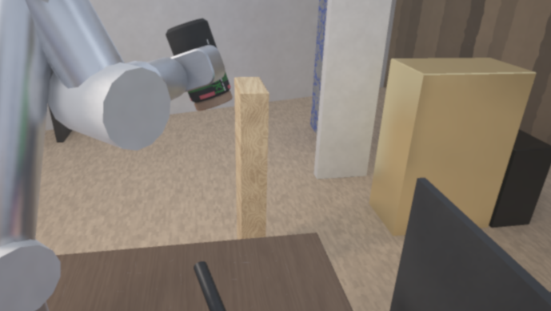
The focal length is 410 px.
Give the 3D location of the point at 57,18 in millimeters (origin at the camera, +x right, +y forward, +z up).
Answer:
(-229, 432, 143)

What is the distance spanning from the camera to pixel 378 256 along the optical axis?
80.09 inches

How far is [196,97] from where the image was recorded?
27.55 inches

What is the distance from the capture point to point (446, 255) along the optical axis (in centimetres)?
81.7

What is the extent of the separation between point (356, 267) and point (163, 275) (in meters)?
1.36

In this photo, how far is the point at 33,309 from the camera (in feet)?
1.63

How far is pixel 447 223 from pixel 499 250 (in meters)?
0.13

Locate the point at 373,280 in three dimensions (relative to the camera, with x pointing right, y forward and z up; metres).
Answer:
(0.457, 1.868, -0.582)

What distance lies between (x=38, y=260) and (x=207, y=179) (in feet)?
7.35

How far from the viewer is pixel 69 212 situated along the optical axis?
7.572ft

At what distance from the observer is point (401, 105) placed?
6.655ft

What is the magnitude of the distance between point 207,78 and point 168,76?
6.2cm

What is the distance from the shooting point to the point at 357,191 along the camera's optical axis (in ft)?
8.64

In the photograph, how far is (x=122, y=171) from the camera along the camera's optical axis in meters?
2.79

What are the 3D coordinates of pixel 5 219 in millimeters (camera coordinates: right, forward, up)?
(-307, 461, -73)

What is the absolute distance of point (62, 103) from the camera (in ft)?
1.54
